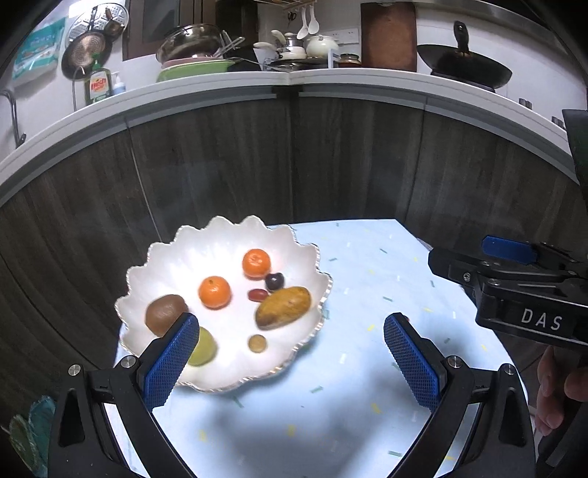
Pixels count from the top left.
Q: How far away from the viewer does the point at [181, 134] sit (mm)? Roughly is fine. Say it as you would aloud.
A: four hundred two millimetres
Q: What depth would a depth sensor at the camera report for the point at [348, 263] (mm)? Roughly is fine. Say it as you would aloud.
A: three hundred eighty-four millimetres
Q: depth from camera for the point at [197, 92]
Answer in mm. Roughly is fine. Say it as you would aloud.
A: three hundred sixty-one millimetres
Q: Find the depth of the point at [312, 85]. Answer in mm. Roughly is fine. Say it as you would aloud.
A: four hundred eighty millimetres
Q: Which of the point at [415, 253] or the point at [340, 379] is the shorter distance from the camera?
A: the point at [340, 379]
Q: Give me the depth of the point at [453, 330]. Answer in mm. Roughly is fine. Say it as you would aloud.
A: two hundred fifty-seven millimetres
